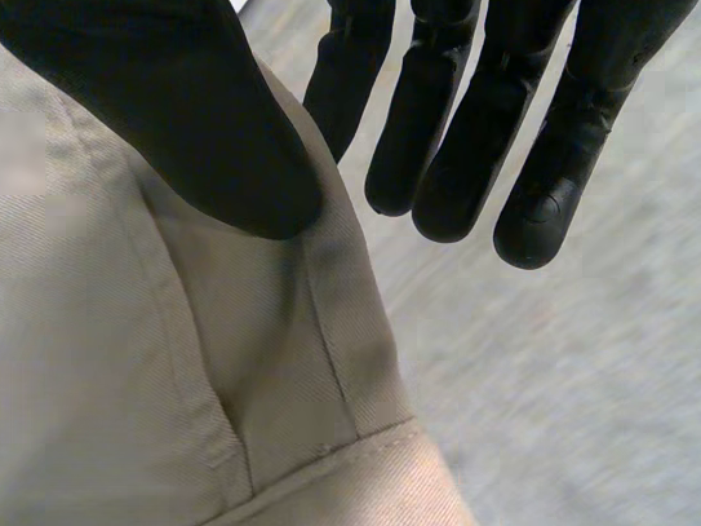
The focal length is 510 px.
From the lens, the surface at column 523, row 384 is about 25.3 inches away.
Relative to the camera, the surface at column 478, row 389 sits at a depth of 26.3 inches.
Looking through the camera, the surface at column 480, row 219 is about 27.0 inches away.
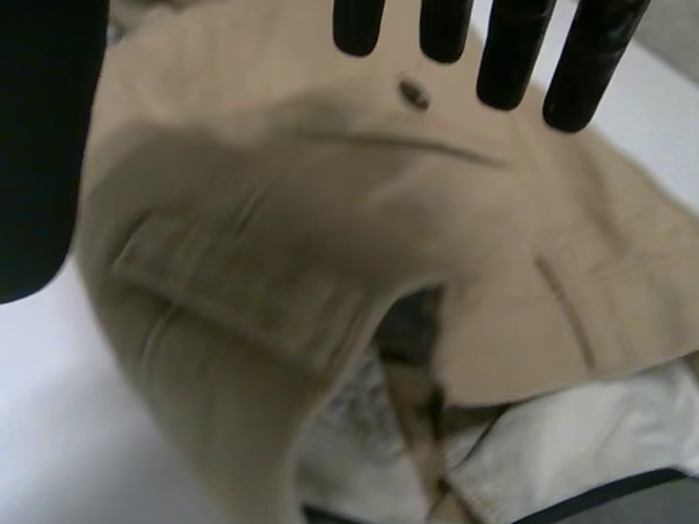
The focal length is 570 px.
From the lens, the surface at column 676, row 40 is about 25.9 inches away.
Relative to the camera, the surface at column 79, row 435 sits at a depth of 13.1 inches.
Looking through the camera, the surface at column 66, row 414 is about 13.2 inches away.
